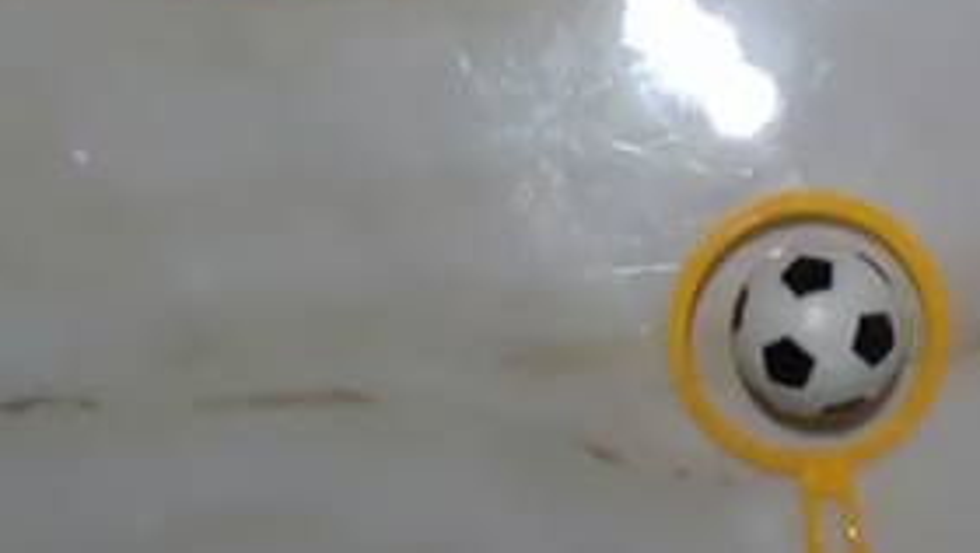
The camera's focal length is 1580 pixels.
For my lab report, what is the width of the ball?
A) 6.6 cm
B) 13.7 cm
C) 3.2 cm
C)
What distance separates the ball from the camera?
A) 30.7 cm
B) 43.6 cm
A)
